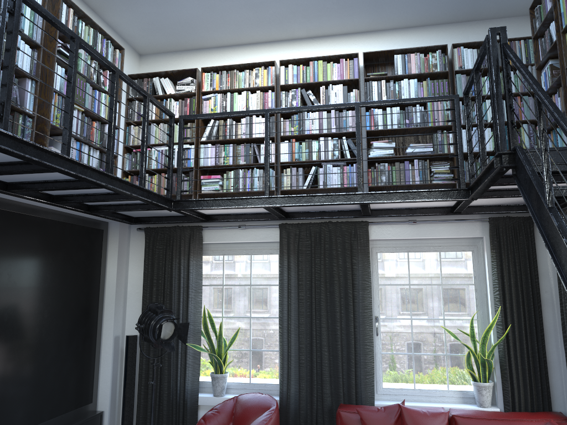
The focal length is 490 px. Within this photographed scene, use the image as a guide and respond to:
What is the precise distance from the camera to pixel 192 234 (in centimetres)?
539

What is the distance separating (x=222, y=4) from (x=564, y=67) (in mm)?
3156

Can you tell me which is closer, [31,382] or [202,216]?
[31,382]

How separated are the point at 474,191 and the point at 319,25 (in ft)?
8.74

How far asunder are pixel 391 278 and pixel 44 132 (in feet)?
11.6

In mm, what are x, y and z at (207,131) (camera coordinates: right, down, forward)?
(-835, -674, 5382)

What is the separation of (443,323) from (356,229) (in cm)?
127

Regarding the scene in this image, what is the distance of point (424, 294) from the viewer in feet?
16.5

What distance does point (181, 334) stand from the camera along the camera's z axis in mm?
4577

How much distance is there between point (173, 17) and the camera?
204 inches

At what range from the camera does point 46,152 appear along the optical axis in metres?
2.89

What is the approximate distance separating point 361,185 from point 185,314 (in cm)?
237

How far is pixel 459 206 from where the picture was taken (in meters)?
4.47

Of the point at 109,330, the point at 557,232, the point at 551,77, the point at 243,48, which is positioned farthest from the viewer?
the point at 243,48

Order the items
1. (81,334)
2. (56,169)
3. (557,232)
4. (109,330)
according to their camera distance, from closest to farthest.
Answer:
(557,232) → (56,169) → (81,334) → (109,330)

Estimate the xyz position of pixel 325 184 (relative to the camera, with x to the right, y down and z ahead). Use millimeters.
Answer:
(433, -90, 5016)

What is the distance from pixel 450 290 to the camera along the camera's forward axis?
4.97 m

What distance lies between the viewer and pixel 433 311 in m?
4.97

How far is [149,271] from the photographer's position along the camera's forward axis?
5371mm

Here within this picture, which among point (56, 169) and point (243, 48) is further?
point (243, 48)

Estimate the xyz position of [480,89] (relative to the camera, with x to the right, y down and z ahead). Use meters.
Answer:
(1.47, -0.77, 3.66)

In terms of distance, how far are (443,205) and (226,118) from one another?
2.49 m

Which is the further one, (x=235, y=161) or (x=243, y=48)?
(x=243, y=48)
